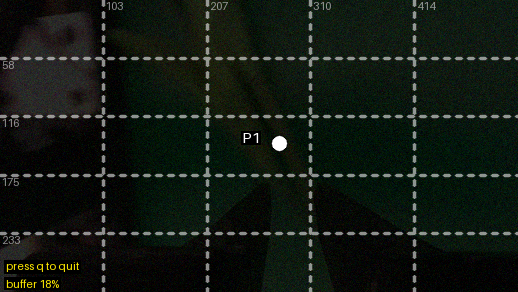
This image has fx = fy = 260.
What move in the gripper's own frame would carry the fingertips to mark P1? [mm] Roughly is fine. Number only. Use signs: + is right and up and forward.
[0, 9, 39]
